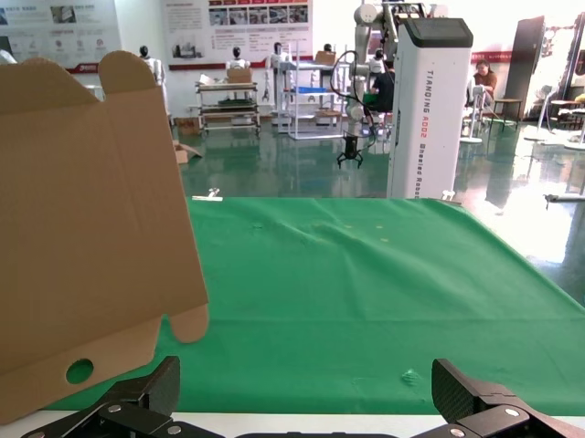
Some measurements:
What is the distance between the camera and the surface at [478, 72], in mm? 4978mm
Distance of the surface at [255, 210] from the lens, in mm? 806mm
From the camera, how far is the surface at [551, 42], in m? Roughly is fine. 4.66m
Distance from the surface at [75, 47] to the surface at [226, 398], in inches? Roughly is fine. 224in
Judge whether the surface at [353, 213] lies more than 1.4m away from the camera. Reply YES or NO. NO
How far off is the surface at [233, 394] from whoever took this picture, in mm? 334mm
